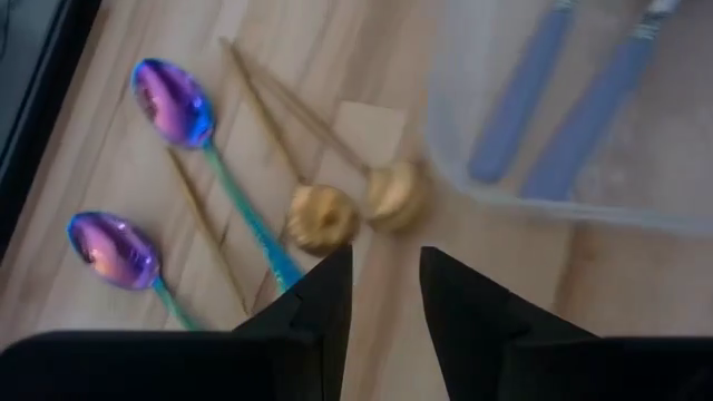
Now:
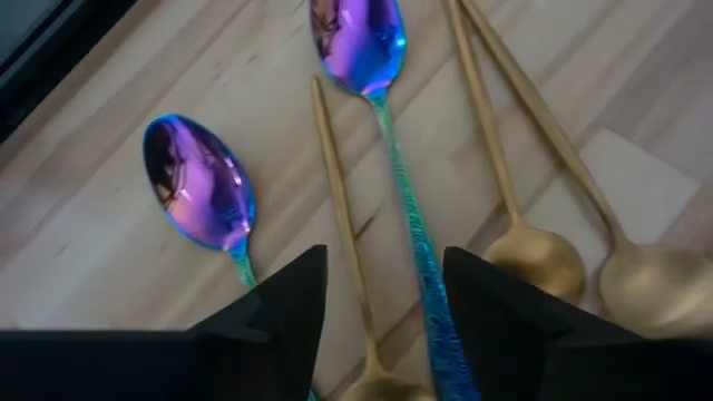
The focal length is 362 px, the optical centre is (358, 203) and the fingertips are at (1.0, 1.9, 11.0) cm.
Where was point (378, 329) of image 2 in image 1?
[251, 294]
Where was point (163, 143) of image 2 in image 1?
[79, 234]
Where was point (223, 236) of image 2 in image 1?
[138, 276]
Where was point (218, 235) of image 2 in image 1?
[135, 276]
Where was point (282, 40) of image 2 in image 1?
[139, 134]
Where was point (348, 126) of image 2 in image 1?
[196, 172]
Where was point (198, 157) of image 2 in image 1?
[102, 232]
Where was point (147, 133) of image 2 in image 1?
[69, 230]
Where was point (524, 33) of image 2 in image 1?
[282, 53]
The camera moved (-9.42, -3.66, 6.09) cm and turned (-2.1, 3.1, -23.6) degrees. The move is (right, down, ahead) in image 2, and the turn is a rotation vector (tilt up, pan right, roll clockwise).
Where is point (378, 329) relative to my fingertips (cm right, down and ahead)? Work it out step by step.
Same point in image 1: (251, 294)
Lens distortion: small
Without the rotation = (251, 294) rotated by (2.1, -3.1, 23.6) degrees = (205, 227)
Disparity in x = 205 - 378 = -173 px
Pixels from centre = 205 - 358 = -153 px
Depth = (focal length × move right - pixels from centre × move ahead) / disparity = (362 × (-9.42) - (-153) × 6.09) / (-173) = (-3410.04 - (-931.77)) / (-173) = -2478.27 / (-173) = 14.3 cm
Right of the camera = (x - centre x) × depth / focal length = (378 - 358) × 14.3 / 362 = 0.8 cm
Down from the camera = (y - centre y) × depth / focal length = (329 - 203) × 14.3 / 362 = 5.0 cm
From the fingertips = (right, down, depth) - fingertips = (0.8, 5.0, 14.3) - (1.0, 1.9, 11.0) = (-0.2, 3.1, 3.3) cm
Would the fingertips close on that exact spot? no
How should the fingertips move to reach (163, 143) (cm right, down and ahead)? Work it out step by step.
Same point in image 1: (79, 234)
Lens distortion: small
Without the rotation = (79, 234) rotated by (2.1, -3.1, 23.6) degrees = (60, 98)
Disparity in x = 60 - 163 = -103 px
Pixels from centre = 60 - 358 = -298 px
Depth = (focal length × move right - pixels from centre × move ahead) / disparity = (362 × (-9.42) - (-298) × 6.09) / (-103) = (-3410.04 - (-1814.82)) / (-103) = -1595.22 / (-103) = 15.5 cm
Right of the camera ≈ -8.5 cm
Down from the camera ≈ -2.6 cm
From the fingertips = (right, down, depth) - fingertips = (-8.5, -2.6, 15.5) - (1.0, 1.9, 11.0) = (-9.5, -4.5, 4.5) cm
Would the fingertips close on that exact spot? no
